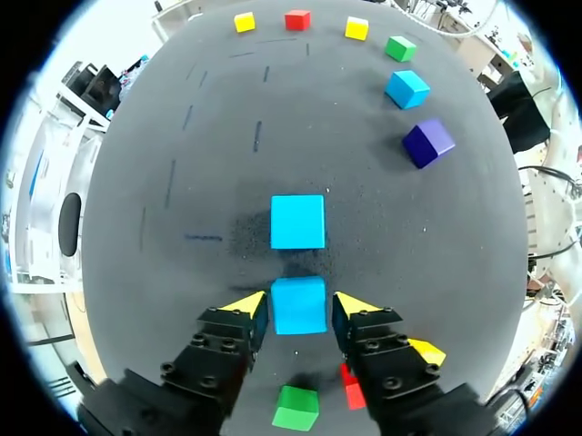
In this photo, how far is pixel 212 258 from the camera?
0.438 feet

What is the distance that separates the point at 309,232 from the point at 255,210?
52mm

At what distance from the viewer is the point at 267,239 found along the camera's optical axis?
13.5 cm

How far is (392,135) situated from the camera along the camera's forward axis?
144 mm

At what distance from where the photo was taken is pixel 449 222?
0.131 metres

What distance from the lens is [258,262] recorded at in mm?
132

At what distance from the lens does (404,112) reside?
0.488 feet

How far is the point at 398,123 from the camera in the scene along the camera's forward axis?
0.146 m

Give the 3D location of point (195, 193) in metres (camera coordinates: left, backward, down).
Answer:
(0.087, -0.142, -0.024)

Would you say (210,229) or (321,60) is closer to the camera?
(210,229)

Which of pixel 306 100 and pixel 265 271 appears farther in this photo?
pixel 306 100

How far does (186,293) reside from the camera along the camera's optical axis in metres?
0.130

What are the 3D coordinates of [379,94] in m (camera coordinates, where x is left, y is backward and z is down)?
(-0.083, -0.153, -0.133)

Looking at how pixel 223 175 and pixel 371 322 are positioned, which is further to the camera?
pixel 223 175

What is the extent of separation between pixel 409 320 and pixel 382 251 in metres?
0.065

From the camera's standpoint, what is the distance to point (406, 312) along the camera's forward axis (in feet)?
0.400

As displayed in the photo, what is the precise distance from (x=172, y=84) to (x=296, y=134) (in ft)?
0.713

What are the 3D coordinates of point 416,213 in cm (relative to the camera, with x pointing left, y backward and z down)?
(-9.4, -13.3, -0.7)

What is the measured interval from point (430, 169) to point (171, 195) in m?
0.234

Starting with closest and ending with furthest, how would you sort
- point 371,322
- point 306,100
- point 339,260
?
point 371,322 < point 339,260 < point 306,100

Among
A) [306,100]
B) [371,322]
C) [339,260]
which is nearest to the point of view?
[371,322]

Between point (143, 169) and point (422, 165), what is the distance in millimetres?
274

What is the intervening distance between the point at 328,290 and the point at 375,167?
0.100 m
